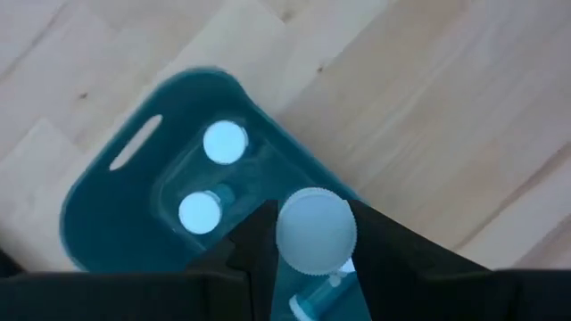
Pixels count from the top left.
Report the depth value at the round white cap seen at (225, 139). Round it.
0.18 m

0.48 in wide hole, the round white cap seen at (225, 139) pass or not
No

